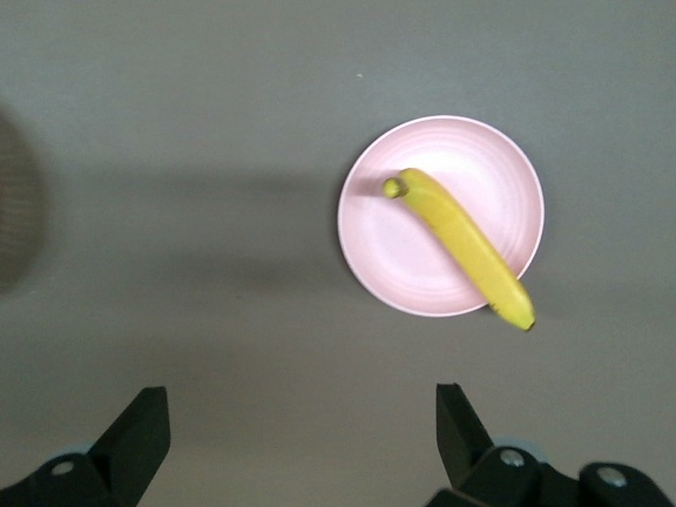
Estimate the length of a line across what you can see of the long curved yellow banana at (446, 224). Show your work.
Physical span ≈ 18.1 cm
Edges: (397, 172), (534, 318)
Span in the image = √((534 - 397)² + (318 - 172)²) = 200 px
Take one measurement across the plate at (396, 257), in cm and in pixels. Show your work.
Physical span ≈ 20.0 cm
Edges: (358, 280), (520, 149)
Span in the image = √((520 - 358)² + (280 - 149)²) = 208 px
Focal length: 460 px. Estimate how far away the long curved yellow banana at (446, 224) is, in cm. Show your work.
Distance from the camera = focal length · physical span / span in the image = 460 · 18.1 / 200 = 41.6 cm
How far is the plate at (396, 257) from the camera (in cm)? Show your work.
Distance from the camera = focal length · physical span / span in the image = 460 · 20.0 / 208 = 44.2 cm
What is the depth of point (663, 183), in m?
0.447
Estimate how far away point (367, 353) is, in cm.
49.4
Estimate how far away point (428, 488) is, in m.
0.518
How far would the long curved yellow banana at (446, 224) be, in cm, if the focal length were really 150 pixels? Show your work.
Distance from the camera = focal length · physical span / span in the image = 150 · 18.1 / 200 = 13.6 cm
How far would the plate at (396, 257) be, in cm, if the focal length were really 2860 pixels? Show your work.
Distance from the camera = focal length · physical span / span in the image = 2860 · 20.0 / 208 = 275.0 cm
